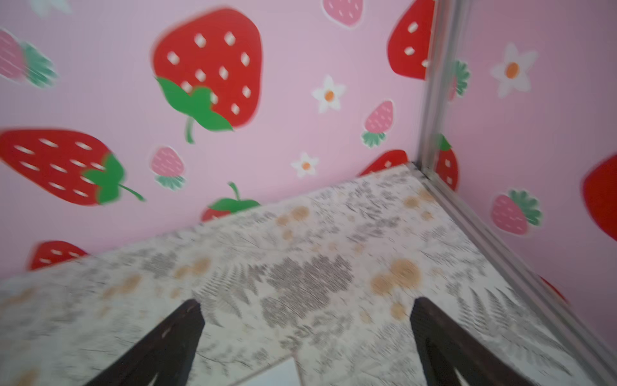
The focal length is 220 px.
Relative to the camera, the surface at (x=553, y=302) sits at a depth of 10.9in.
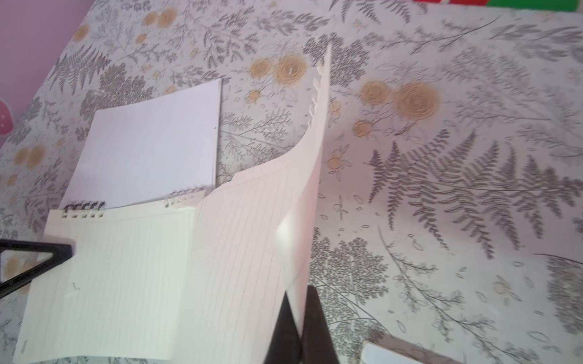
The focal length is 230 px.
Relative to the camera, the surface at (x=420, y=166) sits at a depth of 8.1in.
